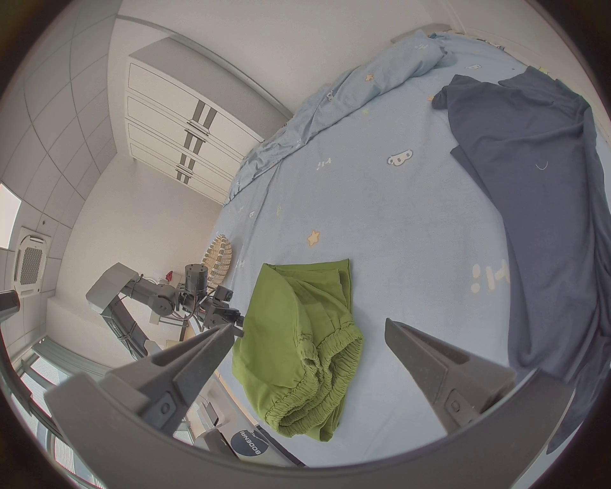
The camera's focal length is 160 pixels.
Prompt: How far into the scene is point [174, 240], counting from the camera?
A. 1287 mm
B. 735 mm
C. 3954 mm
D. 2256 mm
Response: D. 2256 mm

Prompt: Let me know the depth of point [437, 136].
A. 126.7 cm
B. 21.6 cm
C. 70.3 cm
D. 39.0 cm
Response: B. 21.6 cm

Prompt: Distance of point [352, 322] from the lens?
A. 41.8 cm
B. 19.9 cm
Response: B. 19.9 cm

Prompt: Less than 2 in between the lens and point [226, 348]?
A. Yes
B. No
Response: B. No

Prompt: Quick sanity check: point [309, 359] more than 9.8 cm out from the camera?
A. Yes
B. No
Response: A. Yes

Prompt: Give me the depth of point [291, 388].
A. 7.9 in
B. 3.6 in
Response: A. 7.9 in

